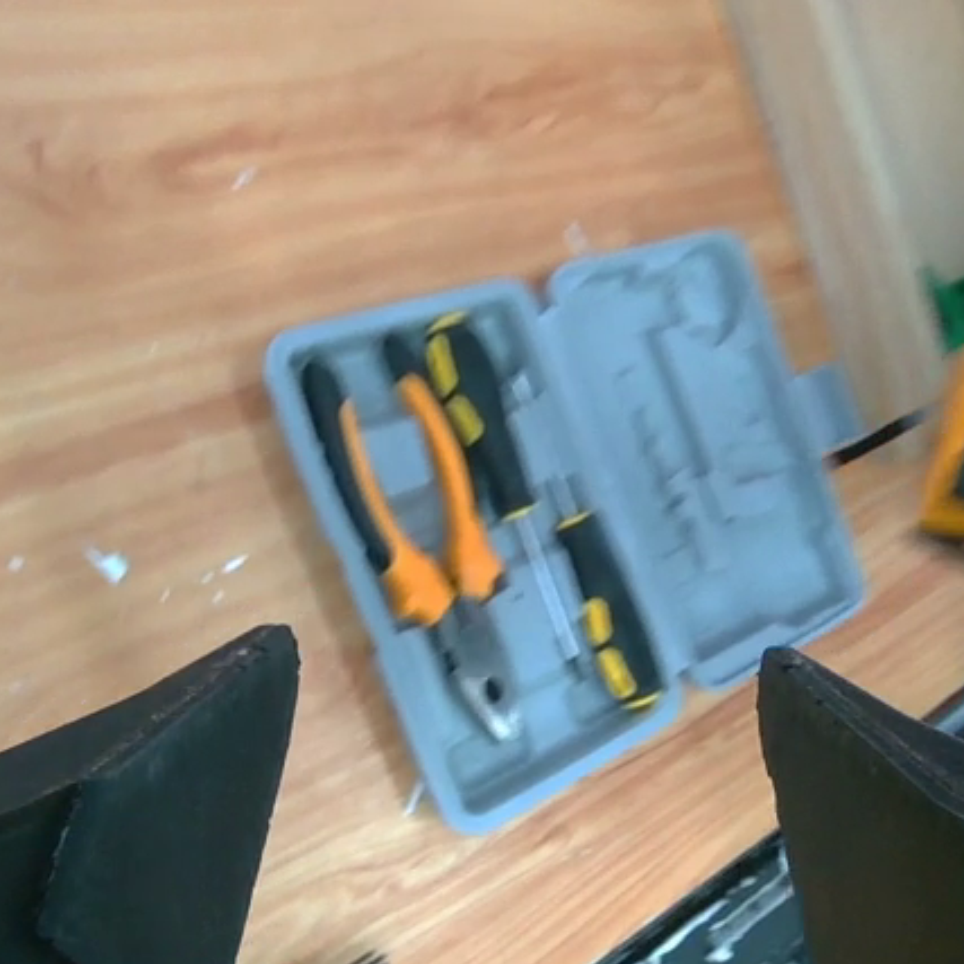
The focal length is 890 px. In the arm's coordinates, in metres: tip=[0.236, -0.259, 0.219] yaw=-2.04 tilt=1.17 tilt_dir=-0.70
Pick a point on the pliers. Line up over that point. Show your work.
Pliers: pixel (436, 597)
Where the gripper would land: (266, 707)
Error right in the image ≈ 0.053 m
Error up in the image ≈ 0.042 m
Image right, in the arm's axes = (cos(yaw), sin(yaw)) = (cos(-2.04), sin(-2.04)) = (-0.452, -0.892)
Image up, in the arm's axes = (-sin(yaw), cos(yaw)) = (0.892, -0.452)
Move = error right × image right + error up × image up = 0.053 × (-0.452, -0.892) + 0.042 × (0.892, -0.452) = (0.014, -0.066) m
Goal = tip + move = (0.236, -0.259) + (0.014, -0.066) = (0.250, -0.325) m
Length of the move = √(0.014² + (-0.066)²) = 0.067 m
Lined up already (within 0.02 m)? 0.067 ≥ 0.02, so no
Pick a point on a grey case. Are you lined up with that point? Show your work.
Grey case: pixel (662, 405)
Where the gripper would land: (266, 707)
Error right in the image ≈ 0.168 m
Error up in the image ≈ 0.149 m
Image right, in the arm's axes = (cos(yaw), sin(yaw)) = (cos(-2.04), sin(-2.04)) = (-0.452, -0.892)
Image up, in the arm's axes = (-sin(yaw), cos(yaw)) = (0.892, -0.452)
Move = error right × image right + error up × image up = 0.168 × (-0.452, -0.892) + 0.149 × (0.892, -0.452) = (0.057, -0.217) m
Goal = tip + move = (0.236, -0.259) + (0.057, -0.217) = (0.293, -0.476) m
Length of the move = √(0.057² + (-0.217)²) = 0.224 m
Lined up (within 0.02 m)? 0.224 ≥ 0.02, so no
